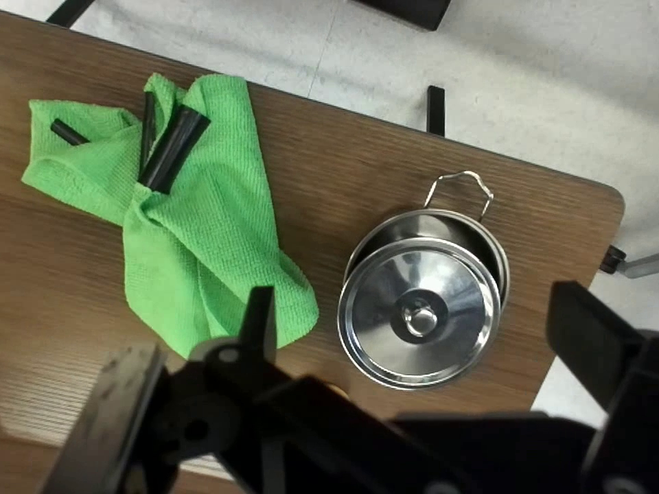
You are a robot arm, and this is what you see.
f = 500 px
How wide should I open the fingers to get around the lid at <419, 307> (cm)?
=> 9.9 cm.
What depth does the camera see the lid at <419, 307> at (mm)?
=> 303 mm.
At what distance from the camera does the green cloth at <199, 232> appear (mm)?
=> 277 mm.
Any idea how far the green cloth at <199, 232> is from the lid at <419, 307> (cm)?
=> 13.5 cm.
